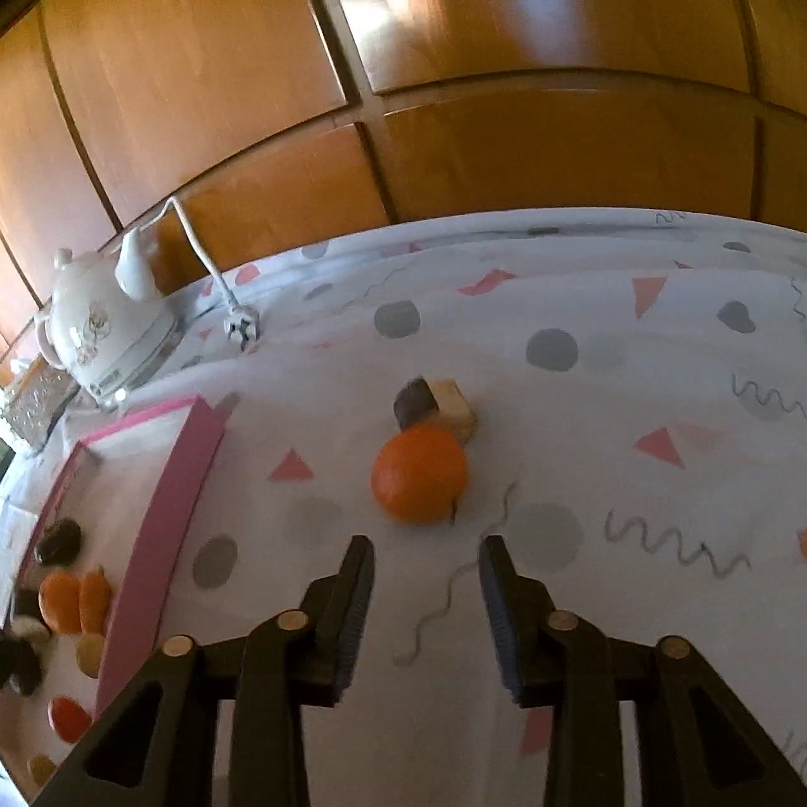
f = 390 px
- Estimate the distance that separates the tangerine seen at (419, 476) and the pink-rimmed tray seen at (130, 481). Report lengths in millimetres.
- 233 mm
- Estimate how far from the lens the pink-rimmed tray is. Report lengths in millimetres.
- 228 mm
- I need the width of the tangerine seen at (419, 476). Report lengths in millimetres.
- 35 mm
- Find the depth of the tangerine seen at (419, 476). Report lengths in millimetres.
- 143 mm
